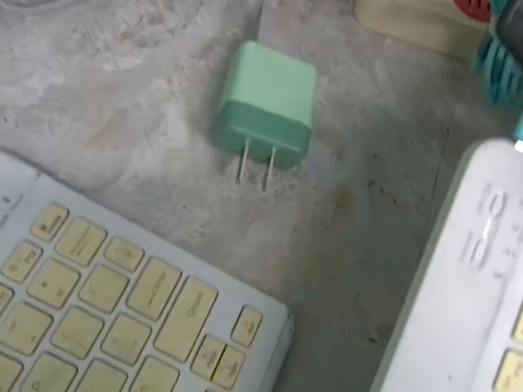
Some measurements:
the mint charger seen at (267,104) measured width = 4.3 centimetres
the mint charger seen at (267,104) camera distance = 24.2 centimetres
